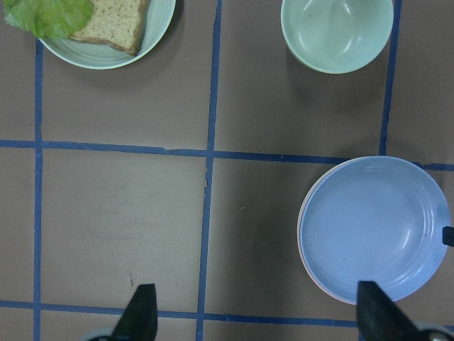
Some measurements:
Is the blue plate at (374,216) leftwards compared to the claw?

no

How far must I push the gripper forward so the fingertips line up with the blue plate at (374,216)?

30.3 cm

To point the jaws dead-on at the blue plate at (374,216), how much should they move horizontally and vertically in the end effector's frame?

right 19.4 cm, down 3.8 cm

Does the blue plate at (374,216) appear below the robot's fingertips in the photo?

no

